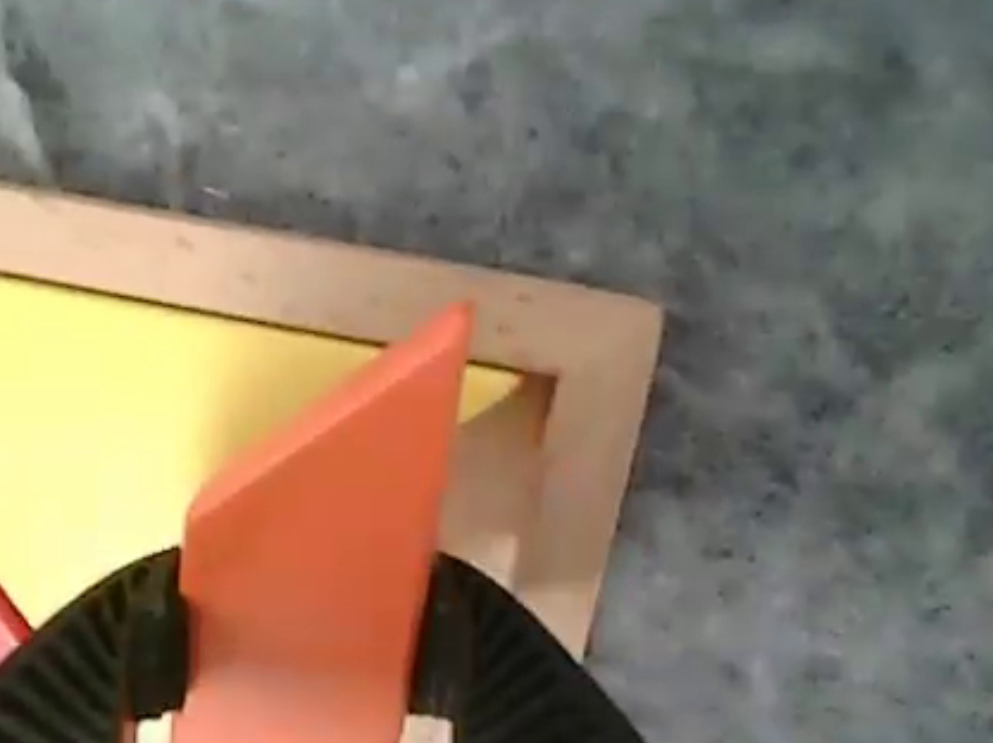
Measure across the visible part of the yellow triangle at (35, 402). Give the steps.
Real size ≈ 4.1 cm
Edge pixels: (0, 587), (58, 285)
Size in pixels = √((58 - 0)² + (587 - 285)²) = 308 px
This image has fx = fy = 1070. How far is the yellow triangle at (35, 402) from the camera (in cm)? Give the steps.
Distance from the camera = focal length × real size / size in pixels = 1070 × 4.1 / 308 = 14.2 cm
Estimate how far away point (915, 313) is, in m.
0.124
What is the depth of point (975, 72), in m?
0.117
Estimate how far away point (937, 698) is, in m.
0.134
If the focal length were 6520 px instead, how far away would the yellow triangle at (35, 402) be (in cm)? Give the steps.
Distance from the camera = focal length × real size / size in pixels = 6520 × 4.1 / 308 = 86.8 cm
